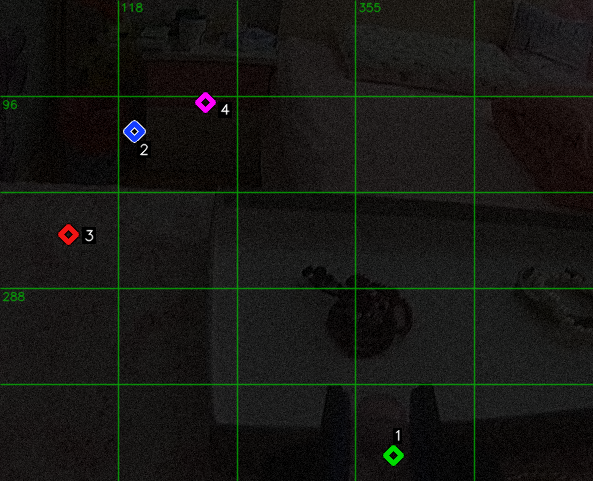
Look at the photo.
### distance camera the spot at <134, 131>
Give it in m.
2.06 meters.

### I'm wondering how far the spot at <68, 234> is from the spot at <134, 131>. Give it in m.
1.79 meters.

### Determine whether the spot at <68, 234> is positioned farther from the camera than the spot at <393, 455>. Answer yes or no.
Yes.

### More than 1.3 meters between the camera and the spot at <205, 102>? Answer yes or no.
Yes.

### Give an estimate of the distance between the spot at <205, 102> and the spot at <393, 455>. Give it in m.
1.90 meters.

